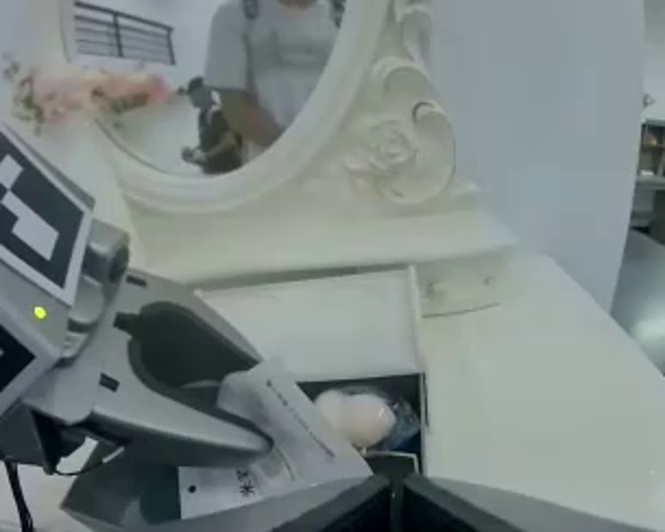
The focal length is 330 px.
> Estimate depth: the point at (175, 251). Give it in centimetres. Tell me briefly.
From where the picture was taken, the point at (175, 251) is about 50.6 centimetres away.
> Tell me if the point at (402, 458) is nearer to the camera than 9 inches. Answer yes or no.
Yes.
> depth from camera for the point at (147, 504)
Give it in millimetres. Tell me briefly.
The point at (147, 504) lies at roughly 198 millimetres from the camera.
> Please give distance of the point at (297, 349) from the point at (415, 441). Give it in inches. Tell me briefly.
From the point at (297, 349) to the point at (415, 441) it is 4.5 inches.
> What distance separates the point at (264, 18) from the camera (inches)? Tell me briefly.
The z-distance from the camera to the point at (264, 18) is 17.0 inches.
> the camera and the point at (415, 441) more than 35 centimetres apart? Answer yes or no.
No.
